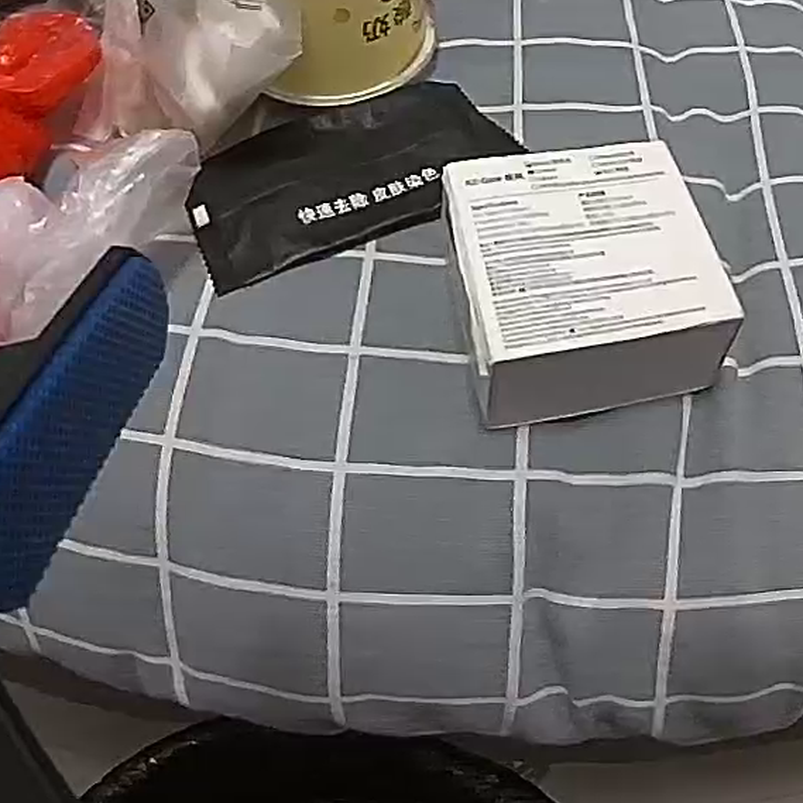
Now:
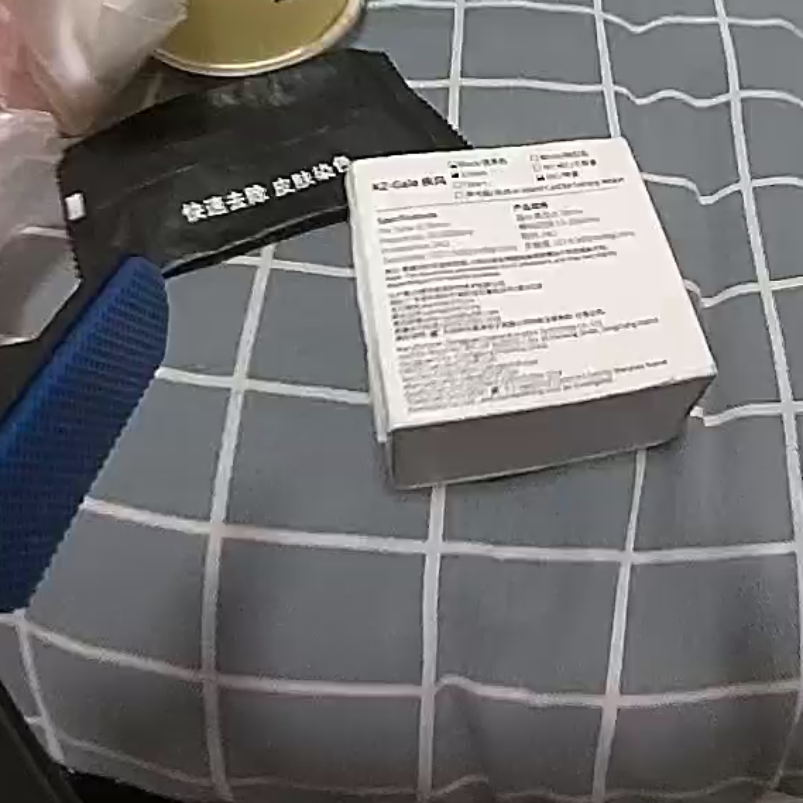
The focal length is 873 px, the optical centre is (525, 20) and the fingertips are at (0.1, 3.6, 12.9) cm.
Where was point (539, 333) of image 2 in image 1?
[603, 287]
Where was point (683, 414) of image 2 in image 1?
[719, 361]
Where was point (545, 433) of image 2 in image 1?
[610, 370]
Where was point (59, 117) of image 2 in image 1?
[196, 137]
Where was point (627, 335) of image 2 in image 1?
[672, 288]
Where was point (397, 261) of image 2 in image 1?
[489, 237]
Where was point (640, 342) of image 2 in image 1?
[682, 293]
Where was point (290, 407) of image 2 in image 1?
[398, 366]
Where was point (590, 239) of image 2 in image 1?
[640, 217]
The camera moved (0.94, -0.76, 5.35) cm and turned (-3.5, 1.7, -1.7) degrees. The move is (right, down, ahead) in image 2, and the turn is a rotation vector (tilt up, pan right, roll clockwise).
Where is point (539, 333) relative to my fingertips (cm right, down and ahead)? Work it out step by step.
In image 1: (603, 287)
Lens distortion: small
Corrected for the turn = (603, 287) rotated by (3.5, -1.7, 1.7) degrees = (569, 231)
Shift in y = 231 − 333 = -102 px
Pixels from centre = 231 − 20 = 211 px
Depth = (focal length × move down − pixels from centre × move ahead) ÷ shift = (873 × (-0.76) − 211 × 5.35) ÷ (-102) = (-663.48 − 1128.85) ÷ (-102) = -1792.33 ÷ (-102) = 17.6 cm
Right of the camera ≈ 0.3 cm
Down from the camera ≈ 6.6 cm
From the fingertips = (right, down, depth) − fingertips = (0.3, 6.6, 17.6) − (0.1, 3.6, 12.9) = (0.2, 3.0, 4.7) cm
If I closed now, would that point be between the fingertips? no
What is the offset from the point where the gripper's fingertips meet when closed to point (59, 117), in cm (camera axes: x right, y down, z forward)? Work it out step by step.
In image 1: (196, 137)
Lens distortion: too large to triangulate
Estimated depth ≈ 23.3 cm
Right of the camera ≈ -13.9 cm
Down from the camera ≈ 2.9 cm
From the fingertips = (right, down, depth) − fingertips = (-13.9, 2.9, 23.3) − (0.1, 3.6, 12.9) = (-14.0, -0.7, 10.4) cm
If I closed now, would that point be between the fingertips? no
